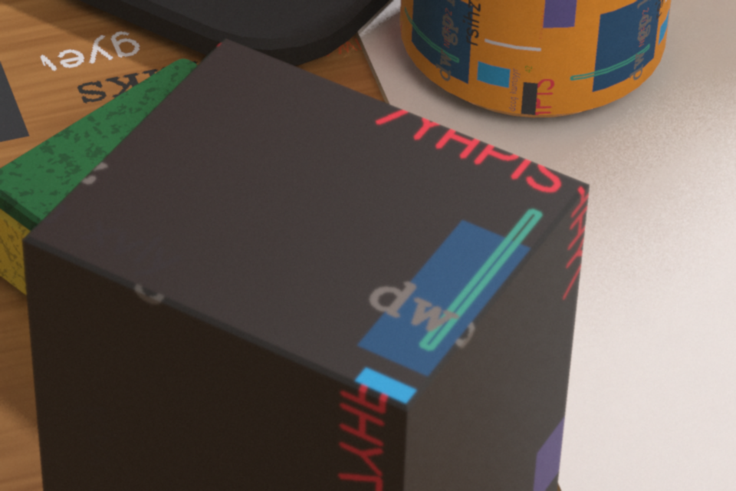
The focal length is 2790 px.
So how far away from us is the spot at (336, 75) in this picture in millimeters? 715 millimetres
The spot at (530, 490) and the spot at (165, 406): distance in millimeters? 81 millimetres
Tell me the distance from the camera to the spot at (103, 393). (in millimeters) 487 millimetres
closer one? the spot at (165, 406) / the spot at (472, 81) The spot at (165, 406)
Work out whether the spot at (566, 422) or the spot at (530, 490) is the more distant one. The spot at (566, 422)
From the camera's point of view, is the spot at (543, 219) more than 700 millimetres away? No
